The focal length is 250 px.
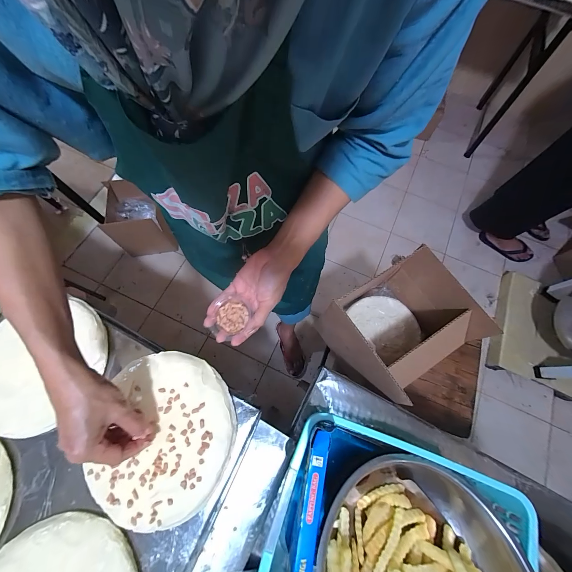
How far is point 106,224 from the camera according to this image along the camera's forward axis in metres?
1.140

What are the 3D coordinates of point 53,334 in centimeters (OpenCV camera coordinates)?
(-23.7, 5.0, 26.0)

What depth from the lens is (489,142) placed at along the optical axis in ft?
5.707

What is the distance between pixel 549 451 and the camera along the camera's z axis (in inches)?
40.19

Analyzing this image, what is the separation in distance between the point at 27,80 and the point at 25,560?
518 millimetres

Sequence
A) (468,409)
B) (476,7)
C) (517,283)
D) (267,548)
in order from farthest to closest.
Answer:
(517,283)
(468,409)
(267,548)
(476,7)

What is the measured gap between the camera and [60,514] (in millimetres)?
326

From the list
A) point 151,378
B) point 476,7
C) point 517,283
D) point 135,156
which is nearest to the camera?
point 476,7

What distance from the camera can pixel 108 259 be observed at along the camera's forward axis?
117.4 cm

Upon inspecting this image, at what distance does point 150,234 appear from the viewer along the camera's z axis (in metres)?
1.216

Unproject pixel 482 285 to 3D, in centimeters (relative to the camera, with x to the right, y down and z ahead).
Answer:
(96.9, -0.1, 125.4)

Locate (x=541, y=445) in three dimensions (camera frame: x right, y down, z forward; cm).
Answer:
(102.3, 63.7, 101.6)

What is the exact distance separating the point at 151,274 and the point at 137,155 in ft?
3.637

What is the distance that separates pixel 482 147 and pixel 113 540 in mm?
2415

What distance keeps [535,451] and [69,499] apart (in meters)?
1.500

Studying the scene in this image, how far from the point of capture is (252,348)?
115.1 cm

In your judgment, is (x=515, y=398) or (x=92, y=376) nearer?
(x=92, y=376)

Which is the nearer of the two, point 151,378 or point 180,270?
point 151,378

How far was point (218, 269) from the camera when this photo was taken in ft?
1.832

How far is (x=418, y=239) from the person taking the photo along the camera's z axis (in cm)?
131.9

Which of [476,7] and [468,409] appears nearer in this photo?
[476,7]

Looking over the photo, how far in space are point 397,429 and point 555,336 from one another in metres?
1.038

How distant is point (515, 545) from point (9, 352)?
2.461 feet
